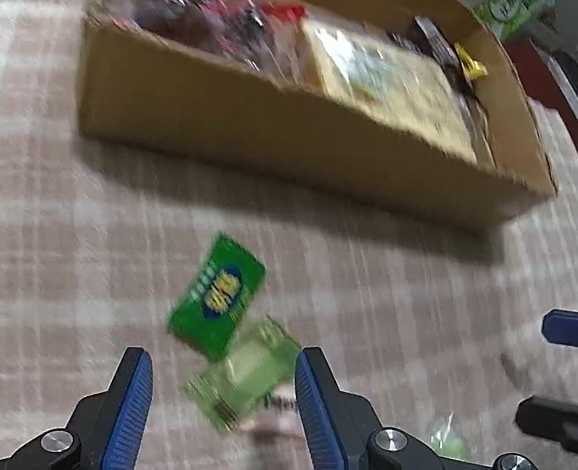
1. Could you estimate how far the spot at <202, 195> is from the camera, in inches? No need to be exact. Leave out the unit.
7
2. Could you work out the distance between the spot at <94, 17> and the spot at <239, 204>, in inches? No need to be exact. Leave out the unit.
4
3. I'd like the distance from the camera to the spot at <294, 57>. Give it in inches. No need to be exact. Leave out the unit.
8
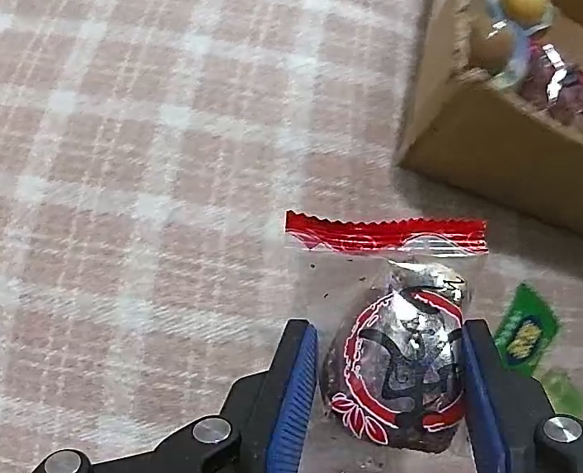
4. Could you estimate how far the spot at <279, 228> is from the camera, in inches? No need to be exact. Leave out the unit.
7
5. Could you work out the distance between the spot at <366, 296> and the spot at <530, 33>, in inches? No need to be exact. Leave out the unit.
8
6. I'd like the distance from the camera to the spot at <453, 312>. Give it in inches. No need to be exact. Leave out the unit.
4
